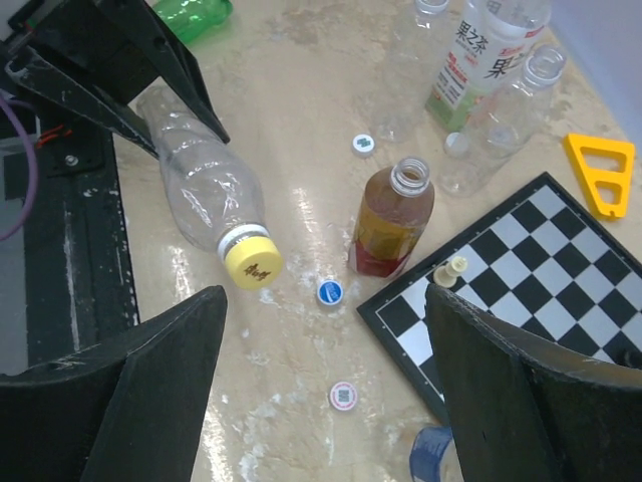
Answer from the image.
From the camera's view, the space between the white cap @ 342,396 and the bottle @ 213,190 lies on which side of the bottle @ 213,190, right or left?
Right.
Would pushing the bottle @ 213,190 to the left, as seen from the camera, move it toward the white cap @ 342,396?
No.
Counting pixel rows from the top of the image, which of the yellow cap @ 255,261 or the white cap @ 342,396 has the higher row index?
The white cap.
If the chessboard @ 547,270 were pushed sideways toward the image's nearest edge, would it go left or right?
Right.
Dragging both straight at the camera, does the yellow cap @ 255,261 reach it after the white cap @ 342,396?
No.
